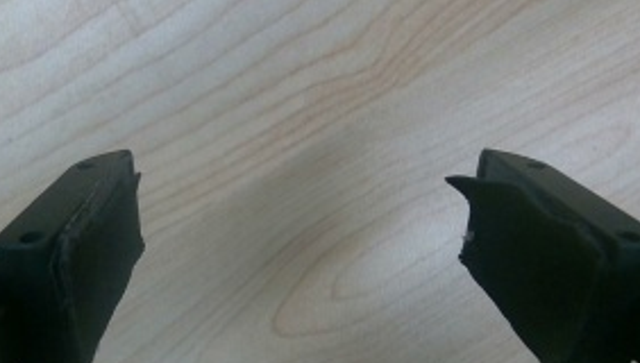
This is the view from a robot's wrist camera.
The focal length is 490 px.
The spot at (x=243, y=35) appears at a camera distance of 0.151 meters.
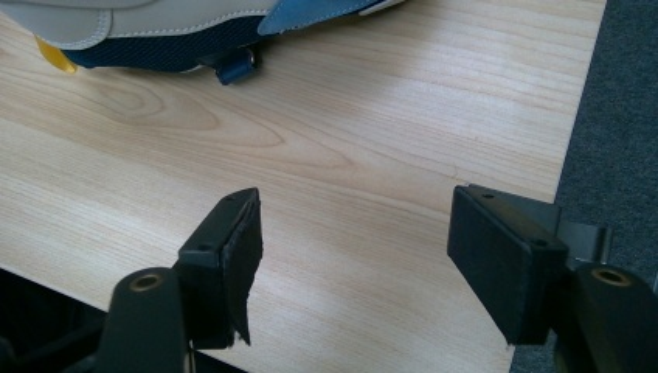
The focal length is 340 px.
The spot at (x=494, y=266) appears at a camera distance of 0.082 meters.
